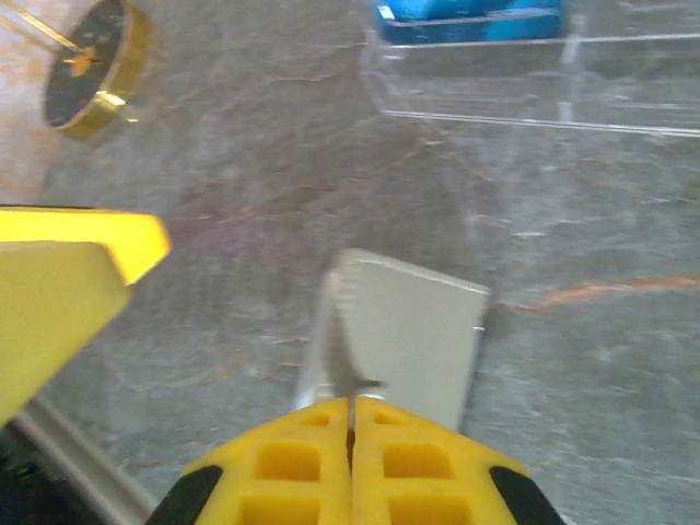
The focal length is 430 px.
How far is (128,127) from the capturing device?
39.5cm

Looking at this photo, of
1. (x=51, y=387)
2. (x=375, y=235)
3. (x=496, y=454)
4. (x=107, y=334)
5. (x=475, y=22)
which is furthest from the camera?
(x=51, y=387)

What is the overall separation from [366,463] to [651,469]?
0.135 m

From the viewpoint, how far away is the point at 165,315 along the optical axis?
29.9cm

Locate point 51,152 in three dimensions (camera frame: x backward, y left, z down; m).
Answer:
(-0.478, 0.341, -0.120)

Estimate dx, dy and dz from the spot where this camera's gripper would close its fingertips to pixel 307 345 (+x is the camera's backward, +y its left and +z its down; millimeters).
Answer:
(-138, 26, 11)

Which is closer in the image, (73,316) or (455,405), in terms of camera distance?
(73,316)

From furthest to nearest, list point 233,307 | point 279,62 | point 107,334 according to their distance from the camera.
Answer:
point 107,334, point 279,62, point 233,307

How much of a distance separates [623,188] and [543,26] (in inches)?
2.93

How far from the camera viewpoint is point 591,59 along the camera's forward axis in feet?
0.624

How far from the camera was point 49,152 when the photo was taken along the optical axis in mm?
485

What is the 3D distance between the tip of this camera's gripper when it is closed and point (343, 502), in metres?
0.038

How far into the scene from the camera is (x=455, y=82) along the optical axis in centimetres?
22.4

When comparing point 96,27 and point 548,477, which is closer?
point 548,477

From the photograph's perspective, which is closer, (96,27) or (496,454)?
(496,454)

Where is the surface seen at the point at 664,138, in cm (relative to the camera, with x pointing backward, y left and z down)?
(-16.9, -12.3, -4.8)

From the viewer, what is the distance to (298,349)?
234 millimetres

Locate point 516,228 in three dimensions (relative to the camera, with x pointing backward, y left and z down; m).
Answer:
(-0.190, -0.072, -0.014)

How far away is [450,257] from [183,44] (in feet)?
1.086

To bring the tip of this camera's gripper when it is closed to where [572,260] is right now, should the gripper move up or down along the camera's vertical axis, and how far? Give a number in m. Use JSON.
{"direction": "up", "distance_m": 0.034}

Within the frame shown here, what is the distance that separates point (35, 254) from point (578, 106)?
0.670 feet

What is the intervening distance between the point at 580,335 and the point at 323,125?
186 millimetres

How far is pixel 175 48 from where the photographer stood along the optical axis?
388 mm

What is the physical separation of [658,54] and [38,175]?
575 mm

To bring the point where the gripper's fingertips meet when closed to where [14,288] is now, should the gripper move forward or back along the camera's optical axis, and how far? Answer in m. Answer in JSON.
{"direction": "back", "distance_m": 0.017}

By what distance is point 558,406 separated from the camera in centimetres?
16.4

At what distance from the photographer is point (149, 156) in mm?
363
